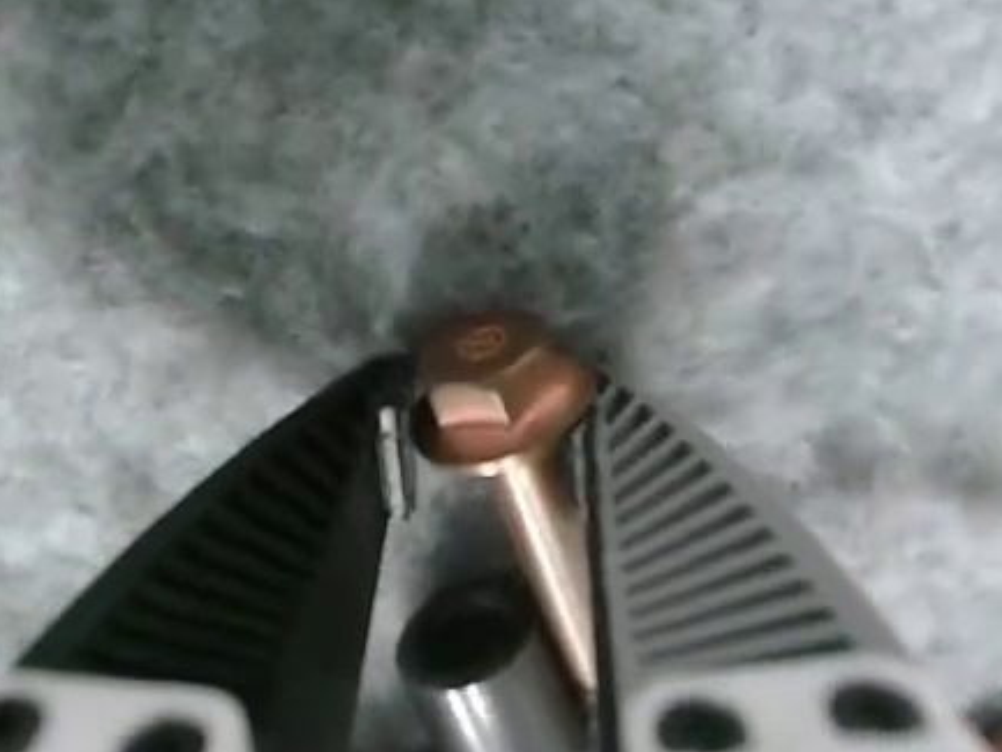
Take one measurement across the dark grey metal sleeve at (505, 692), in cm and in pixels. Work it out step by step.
Physical span ≈ 1.5 cm
Edges: (428, 727), (555, 671)
Span in the image = sqrt((555 - 428)^2 + (727 - 671)^2) = 139 px
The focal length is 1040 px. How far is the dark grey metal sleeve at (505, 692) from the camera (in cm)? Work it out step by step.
Distance = focal length * physical span / span in the image = 1040 * 1.5 / 139 = 11.2 cm
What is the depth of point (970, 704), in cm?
14.0
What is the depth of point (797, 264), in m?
0.116
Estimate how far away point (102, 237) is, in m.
0.108
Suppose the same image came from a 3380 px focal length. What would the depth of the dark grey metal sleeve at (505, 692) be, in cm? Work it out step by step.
Distance = focal length * physical span / span in the image = 3380 * 1.5 / 139 = 36.5 cm
